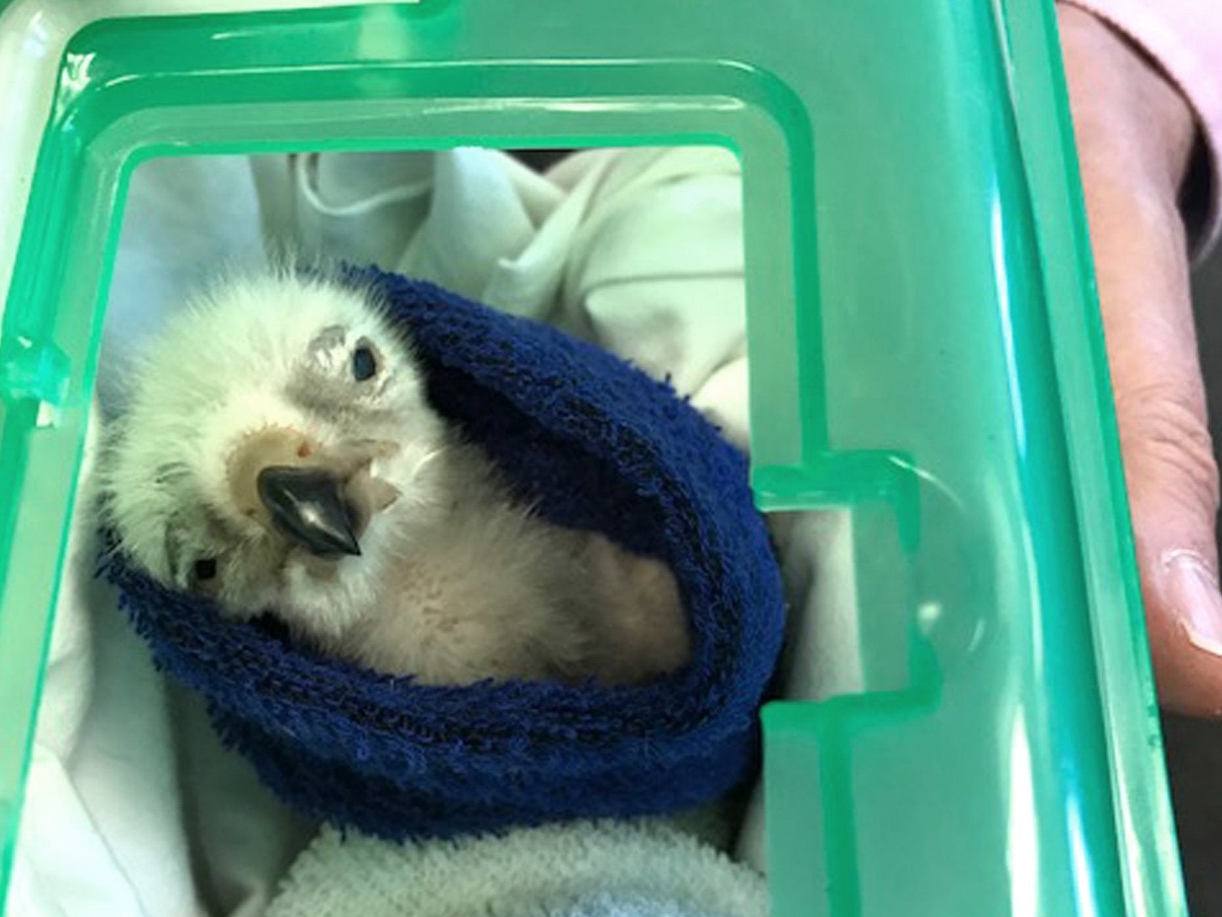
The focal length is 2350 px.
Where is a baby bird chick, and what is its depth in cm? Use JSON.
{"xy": [361, 503], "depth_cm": 37.4}
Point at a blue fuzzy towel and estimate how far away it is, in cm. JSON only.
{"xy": [518, 728], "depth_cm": 36.8}
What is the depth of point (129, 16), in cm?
34.8
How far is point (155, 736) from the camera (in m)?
0.388
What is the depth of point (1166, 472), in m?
0.384
